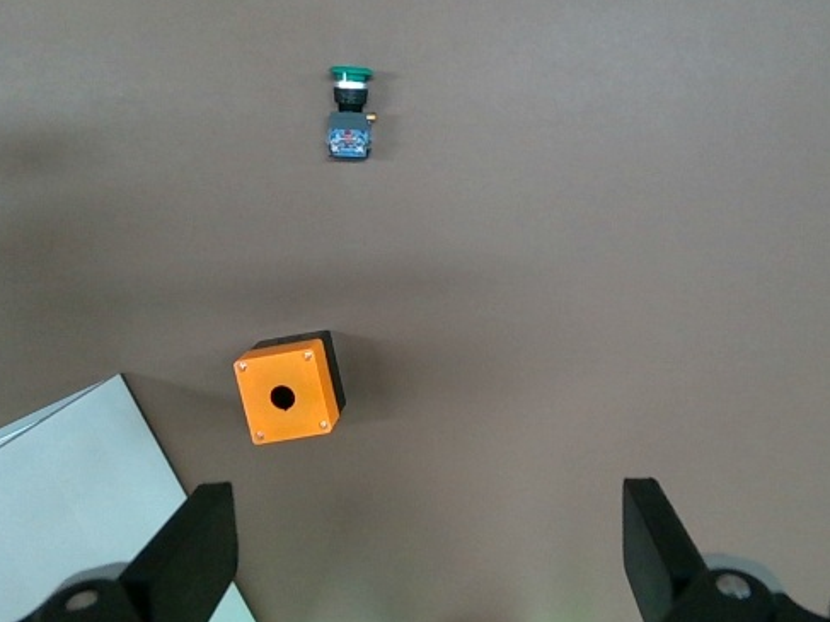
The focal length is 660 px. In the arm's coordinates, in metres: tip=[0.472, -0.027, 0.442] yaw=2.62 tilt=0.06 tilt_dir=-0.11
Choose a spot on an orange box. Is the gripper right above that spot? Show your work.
Orange box: at (288, 375)
Going straight down, the gripper lands at: (482, 248)
Gap right in the image ~ -0.166 m
Gap up in the image ~ -0.102 m
Image right, in the arm's axes = (cos(yaw), sin(yaw)) = (cos(2.62), sin(2.62)) = (-0.867, 0.498)
Image up, in the arm's axes = (-sin(yaw), cos(yaw)) = (-0.498, -0.867)
Move = gap right * image right + gap up * image up = -0.166 * (-0.867, 0.498) + (-0.102) * (-0.498, -0.867) = (0.195, 0.006) m
New position = tip + move = (0.472, -0.027) + (0.195, 0.006) = (0.667, -0.021) m
Distance to move = sqrt(0.195**2 + 0.006**2) = 0.195 m
Lined up (within 0.02 m)? 0.195 >= 0.02, so no
